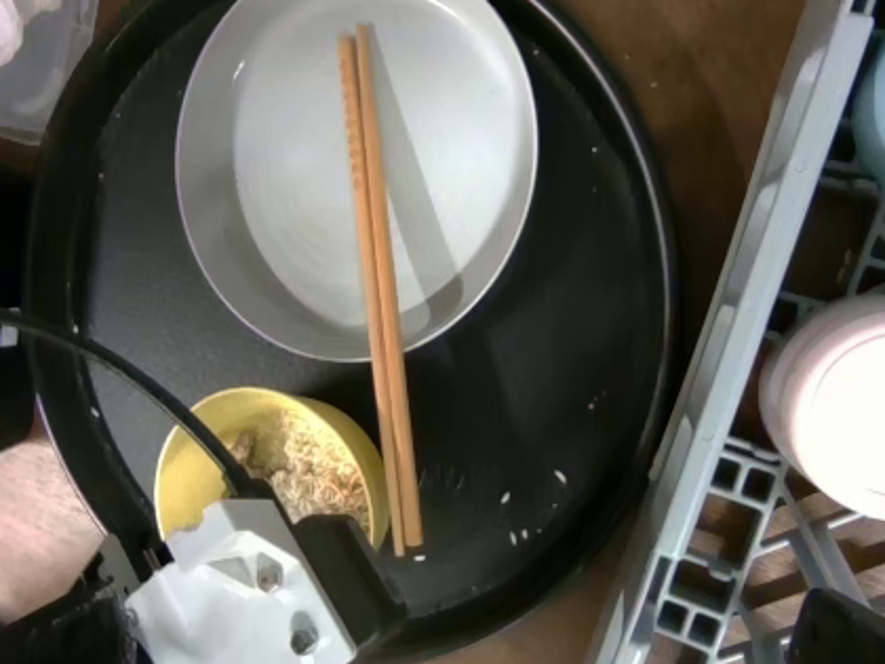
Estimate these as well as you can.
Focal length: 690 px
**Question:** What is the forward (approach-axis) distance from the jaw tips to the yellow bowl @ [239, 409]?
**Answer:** That'd be 22.8 centimeters.

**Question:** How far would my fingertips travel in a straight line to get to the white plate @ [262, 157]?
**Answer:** I'd put it at 30.8 centimeters.

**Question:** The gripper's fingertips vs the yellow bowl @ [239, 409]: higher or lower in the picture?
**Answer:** The gripper's fingertips are lower in the picture.

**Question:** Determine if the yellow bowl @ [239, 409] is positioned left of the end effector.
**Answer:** Yes.

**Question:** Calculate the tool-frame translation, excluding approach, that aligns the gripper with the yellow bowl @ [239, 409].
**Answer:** You'd move 10.7 centimeters left and 8.8 centimeters down.

